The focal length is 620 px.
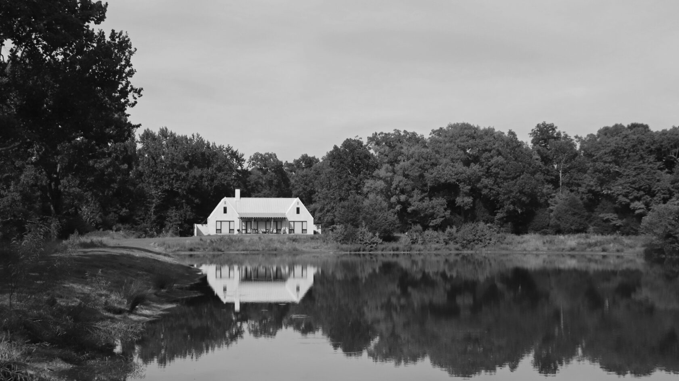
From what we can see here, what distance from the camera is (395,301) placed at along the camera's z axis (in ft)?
78.5

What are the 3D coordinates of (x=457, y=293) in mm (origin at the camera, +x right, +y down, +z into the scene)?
(4958, 4365, 26168)

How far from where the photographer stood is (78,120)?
18.9 metres

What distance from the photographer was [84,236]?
4138cm

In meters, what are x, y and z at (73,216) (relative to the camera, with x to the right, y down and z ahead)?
(-18.46, 1.78, 43.27)

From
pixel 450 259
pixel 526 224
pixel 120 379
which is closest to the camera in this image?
pixel 120 379

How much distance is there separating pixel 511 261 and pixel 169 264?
2537 cm

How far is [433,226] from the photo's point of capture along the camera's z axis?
64.1 m

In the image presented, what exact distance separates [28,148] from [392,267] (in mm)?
24413

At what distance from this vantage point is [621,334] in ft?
55.8

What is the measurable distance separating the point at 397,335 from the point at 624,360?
5.69 meters

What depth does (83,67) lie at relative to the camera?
18760 mm

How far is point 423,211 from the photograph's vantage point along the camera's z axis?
62947 millimetres

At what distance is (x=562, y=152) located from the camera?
241 feet

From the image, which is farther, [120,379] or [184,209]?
[184,209]

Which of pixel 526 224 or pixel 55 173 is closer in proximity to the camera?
pixel 55 173

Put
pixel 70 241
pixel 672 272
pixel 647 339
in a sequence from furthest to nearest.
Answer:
pixel 672 272 > pixel 70 241 > pixel 647 339

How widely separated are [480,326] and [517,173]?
158 ft

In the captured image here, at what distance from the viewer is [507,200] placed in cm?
6339

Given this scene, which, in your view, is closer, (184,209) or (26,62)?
(26,62)

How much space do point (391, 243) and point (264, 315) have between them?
39861 millimetres

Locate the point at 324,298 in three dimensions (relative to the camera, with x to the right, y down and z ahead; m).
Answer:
(-0.58, 4.25, 24.52)

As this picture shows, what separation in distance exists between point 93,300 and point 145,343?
9.01ft
